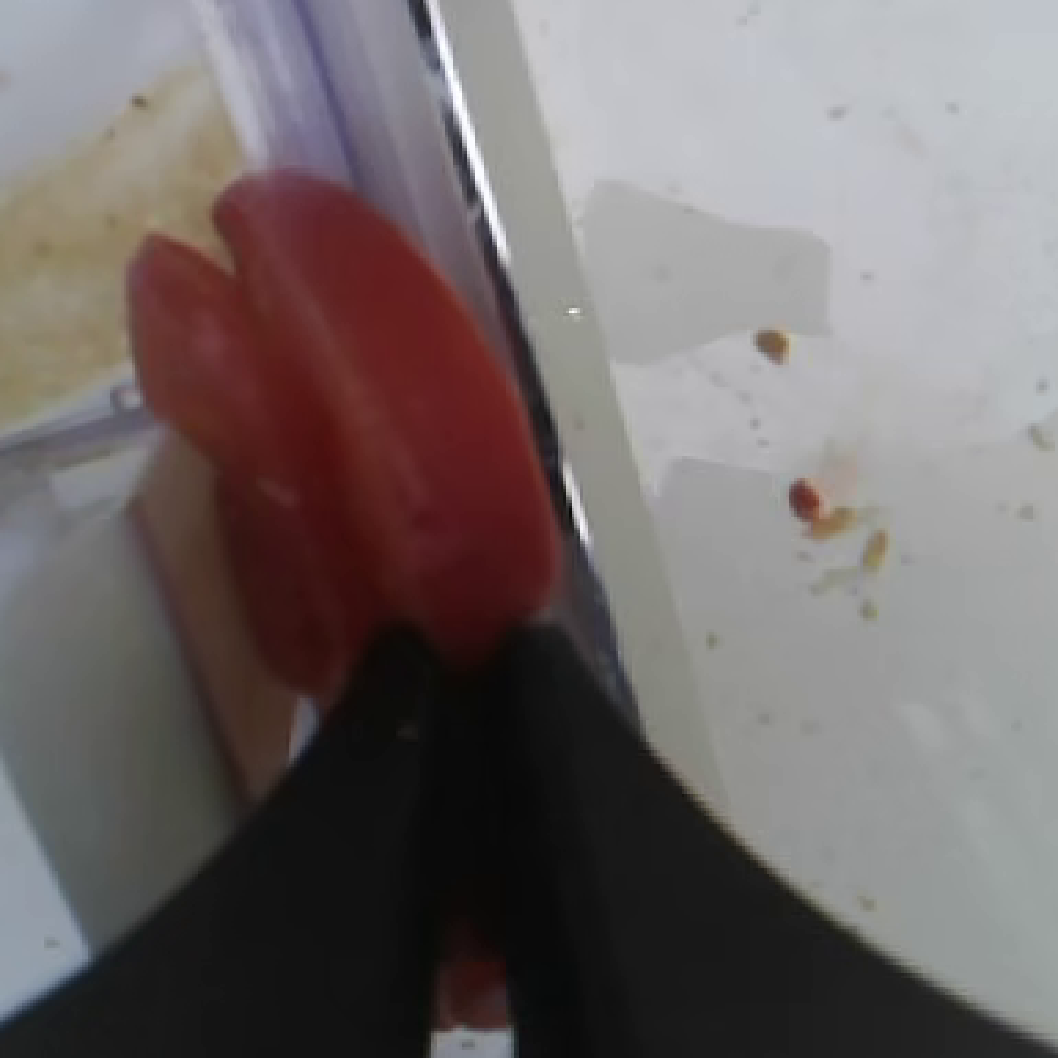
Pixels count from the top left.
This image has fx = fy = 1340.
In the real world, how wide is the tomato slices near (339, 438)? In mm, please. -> about 29 millimetres
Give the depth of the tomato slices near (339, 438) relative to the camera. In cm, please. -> about 11.9 centimetres
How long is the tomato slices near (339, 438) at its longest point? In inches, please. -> about 1.9 inches
